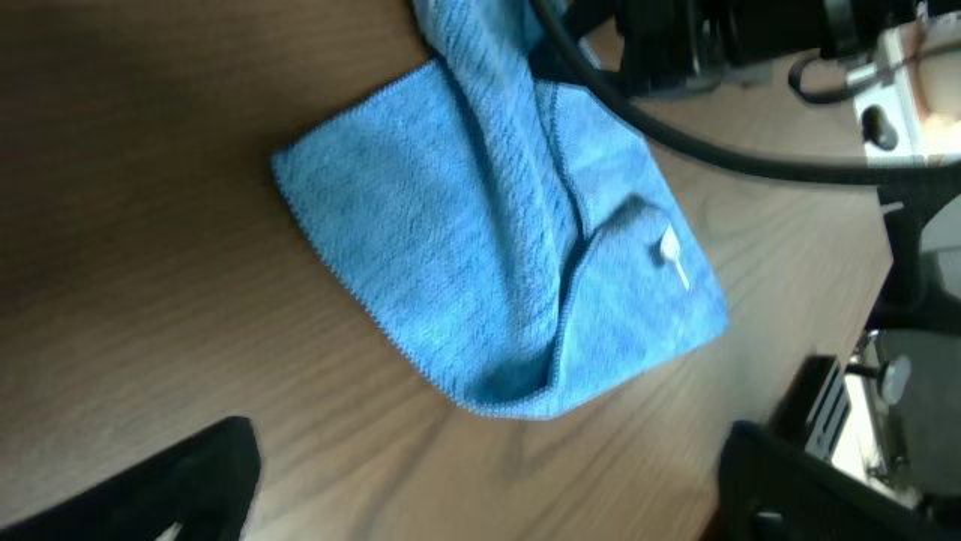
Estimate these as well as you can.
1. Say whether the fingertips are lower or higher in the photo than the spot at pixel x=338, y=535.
higher
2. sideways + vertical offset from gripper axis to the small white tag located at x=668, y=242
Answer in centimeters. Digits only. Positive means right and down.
(10.9, 3.9)
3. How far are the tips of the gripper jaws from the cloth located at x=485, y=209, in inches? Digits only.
5.7
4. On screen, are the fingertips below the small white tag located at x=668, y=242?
yes
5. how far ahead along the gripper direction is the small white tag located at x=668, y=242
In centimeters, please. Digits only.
19.5
